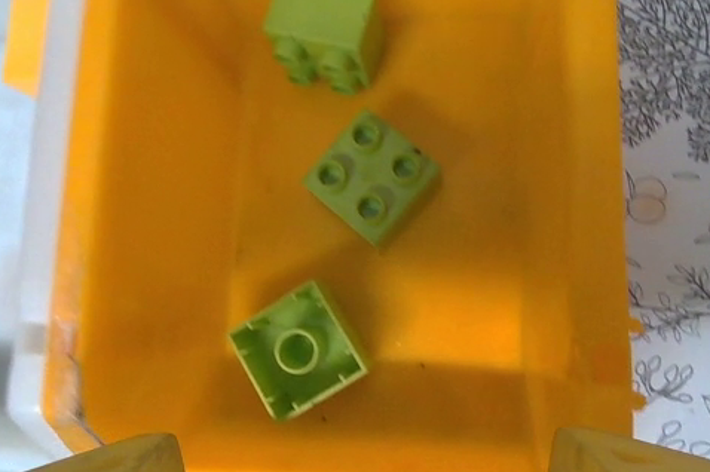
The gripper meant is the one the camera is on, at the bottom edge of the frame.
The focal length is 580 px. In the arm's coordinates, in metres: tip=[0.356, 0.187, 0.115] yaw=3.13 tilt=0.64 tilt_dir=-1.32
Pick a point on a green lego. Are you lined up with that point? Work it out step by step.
Green lego: pixel (297, 349)
Where the gripper would land if lowered vertically: (420, 399)
Gap right in the image ≈ -0.034 m
Gap up in the image ≈ 0.017 m
Image right, in the arm's axes = (cos(yaw), sin(yaw)) = (cos(3.13), sin(3.13)) = (-1.000, 0.012)
Image up, in the arm's axes = (-sin(yaw), cos(yaw)) = (-0.012, -1.000)
Move = gap right · image right + gap up · image up = -0.034 · (-1.000, 0.012) + 0.017 · (-0.012, -1.000) = (0.034, -0.017) m
New position = tip + move = (0.356, 0.187) + (0.034, -0.017) = (0.390, 0.170) m
Distance to move = √(0.034² + (-0.017)²) = 0.038 m
Lined up (within 0.02 m)? 0.038 ≥ 0.02, so no
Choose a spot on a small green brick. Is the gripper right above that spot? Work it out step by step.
Small green brick: pixel (373, 177)
Where the gripper would land if lowered vertically: (420, 399)
Gap right in the image ≈ -0.010 m
Gap up in the image ≈ 0.068 m
Image right, in the arm's axes = (cos(yaw), sin(yaw)) = (cos(3.13), sin(3.13)) = (-1.000, 0.012)
Image up, in the arm's axes = (-sin(yaw), cos(yaw)) = (-0.012, -1.000)
Move = gap right · image right + gap up · image up = -0.010 · (-1.000, 0.012) + 0.068 · (-0.012, -1.000) = (0.009, -0.068) m
New position = tip + move = (0.356, 0.187) + (0.009, -0.068) = (0.365, 0.119) m
Distance to move = √(0.009² + (-0.068)²) = 0.069 m
Lined up (within 0.02 m)? 0.069 ≥ 0.02, so no
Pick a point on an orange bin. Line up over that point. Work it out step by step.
Orange bin: pixel (489, 315)
Where the gripper would land if lowered vertically: (420, 399)
Gap right in the image ≈ 0.023 m
Gap up in the image ≈ 0.026 m
Image right, in the arm's axes = (cos(yaw), sin(yaw)) = (cos(3.13), sin(3.13)) = (-1.000, 0.012)
Image up, in the arm's axes = (-sin(yaw), cos(yaw)) = (-0.012, -1.000)
Move = gap right · image right + gap up · image up = 0.023 · (-1.000, 0.012) + 0.026 · (-0.012, -1.000) = (-0.023, -0.026) m
New position = tip + move = (0.356, 0.187) + (-0.023, -0.026) = (0.333, 0.161) m
Distance to move = √((-0.023)² + (-0.026)²) = 0.035 m
Lined up already (within 0.02 m)? 0.035 ≥ 0.02, so no
